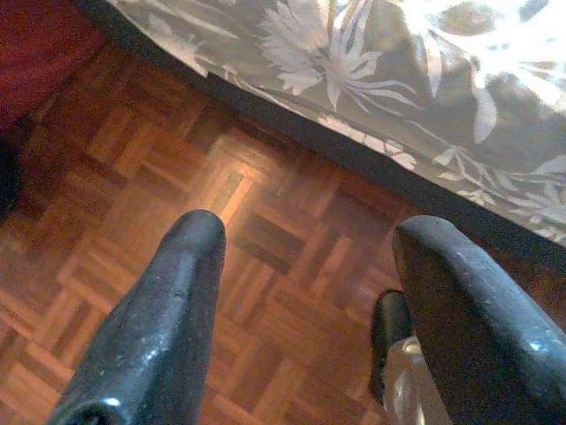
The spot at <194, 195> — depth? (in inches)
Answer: around 28.5 in
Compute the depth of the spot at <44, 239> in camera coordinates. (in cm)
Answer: around 75.5 cm
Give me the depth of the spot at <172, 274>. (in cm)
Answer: around 6.7 cm
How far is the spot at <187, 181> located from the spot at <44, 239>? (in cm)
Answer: around 33.5 cm
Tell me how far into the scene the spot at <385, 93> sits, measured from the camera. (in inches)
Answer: around 14.4 in
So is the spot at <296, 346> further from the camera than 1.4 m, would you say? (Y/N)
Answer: N
